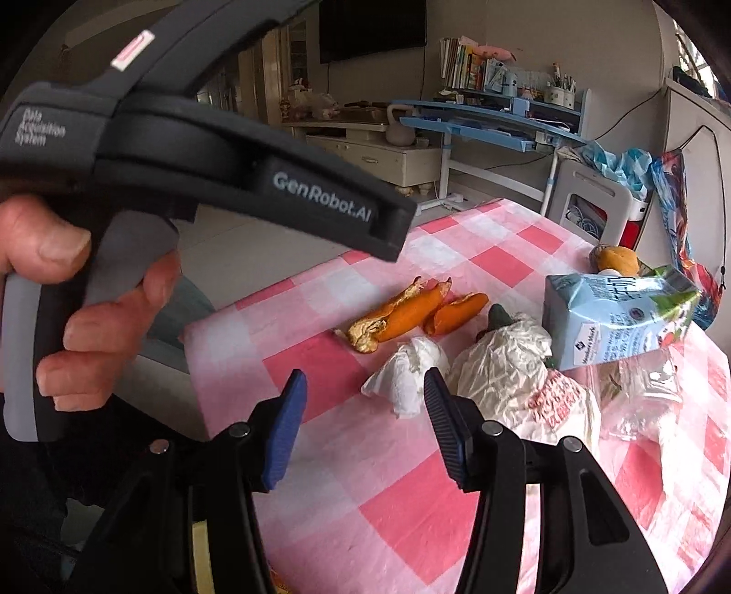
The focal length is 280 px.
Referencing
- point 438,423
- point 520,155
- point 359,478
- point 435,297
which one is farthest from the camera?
point 520,155

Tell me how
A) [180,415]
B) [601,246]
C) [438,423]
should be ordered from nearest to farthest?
[438,423] < [601,246] < [180,415]

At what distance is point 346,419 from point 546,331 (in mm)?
124

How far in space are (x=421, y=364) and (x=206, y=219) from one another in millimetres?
1732

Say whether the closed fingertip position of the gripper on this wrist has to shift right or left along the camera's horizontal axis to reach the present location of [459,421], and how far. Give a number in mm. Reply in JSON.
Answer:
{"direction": "right", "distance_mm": 29}

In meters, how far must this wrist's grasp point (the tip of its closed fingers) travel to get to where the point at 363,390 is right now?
0.03

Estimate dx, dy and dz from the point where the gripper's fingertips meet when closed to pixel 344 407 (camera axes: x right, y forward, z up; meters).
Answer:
(-0.014, 0.025, -0.020)

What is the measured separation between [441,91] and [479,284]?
1.34 metres

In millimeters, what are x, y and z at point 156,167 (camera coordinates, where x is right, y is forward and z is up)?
(-39, 37, 26)

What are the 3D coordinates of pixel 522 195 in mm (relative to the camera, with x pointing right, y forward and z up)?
(798, 1188, 572)

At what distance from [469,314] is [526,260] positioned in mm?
134

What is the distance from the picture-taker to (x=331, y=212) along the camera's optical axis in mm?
64

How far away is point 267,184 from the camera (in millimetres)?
53

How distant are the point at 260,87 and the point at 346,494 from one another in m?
4.44

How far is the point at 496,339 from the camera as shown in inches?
5.49

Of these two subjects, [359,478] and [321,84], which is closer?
[359,478]

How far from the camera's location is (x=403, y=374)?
0.15 meters

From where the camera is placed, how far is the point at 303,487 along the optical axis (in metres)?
0.12

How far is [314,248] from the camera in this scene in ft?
3.66

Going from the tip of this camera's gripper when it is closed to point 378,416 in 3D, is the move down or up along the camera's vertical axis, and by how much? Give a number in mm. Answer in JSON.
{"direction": "down", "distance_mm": 24}

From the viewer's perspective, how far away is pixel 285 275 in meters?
0.99

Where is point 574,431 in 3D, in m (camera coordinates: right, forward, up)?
(0.105, 0.103, -0.063)

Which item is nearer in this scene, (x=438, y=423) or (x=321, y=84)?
(x=438, y=423)

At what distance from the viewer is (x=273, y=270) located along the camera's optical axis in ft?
3.33

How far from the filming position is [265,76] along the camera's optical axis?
2612 millimetres

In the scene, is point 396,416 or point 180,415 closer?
point 396,416

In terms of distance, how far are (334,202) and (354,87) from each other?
238.6 cm
